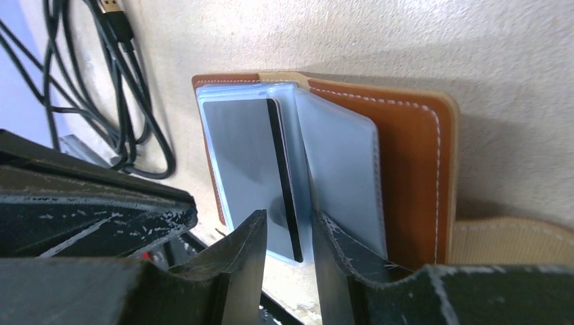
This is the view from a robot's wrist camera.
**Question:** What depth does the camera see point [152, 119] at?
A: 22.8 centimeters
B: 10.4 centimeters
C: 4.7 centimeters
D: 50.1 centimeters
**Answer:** A: 22.8 centimeters

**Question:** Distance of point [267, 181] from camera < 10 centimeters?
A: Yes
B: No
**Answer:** B: No

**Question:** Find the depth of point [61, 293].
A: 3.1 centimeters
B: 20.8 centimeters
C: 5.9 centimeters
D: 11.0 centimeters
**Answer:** A: 3.1 centimeters

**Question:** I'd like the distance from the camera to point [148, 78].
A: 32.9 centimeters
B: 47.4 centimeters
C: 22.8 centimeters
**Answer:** C: 22.8 centimeters

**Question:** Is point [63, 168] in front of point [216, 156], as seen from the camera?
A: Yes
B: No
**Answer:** A: Yes

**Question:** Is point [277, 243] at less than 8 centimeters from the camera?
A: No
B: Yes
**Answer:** A: No

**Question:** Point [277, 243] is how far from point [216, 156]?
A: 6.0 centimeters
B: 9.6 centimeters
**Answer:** A: 6.0 centimeters

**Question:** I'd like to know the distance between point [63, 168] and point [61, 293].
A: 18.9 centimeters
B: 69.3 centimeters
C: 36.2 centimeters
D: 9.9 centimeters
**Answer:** D: 9.9 centimeters

